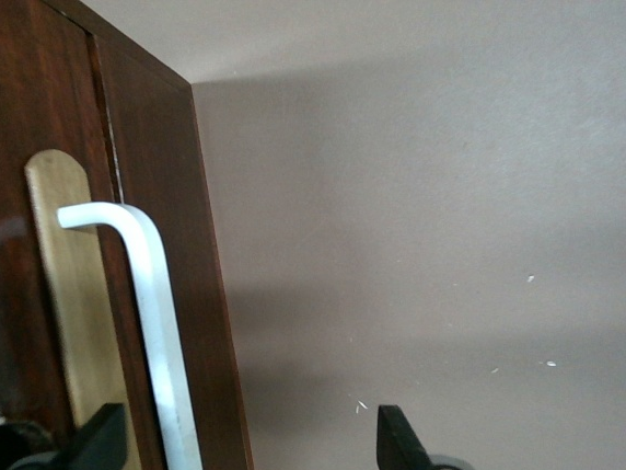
Which side of the fingers is the handle at 161,329 on, and how far over?
Answer: left by 2.9cm
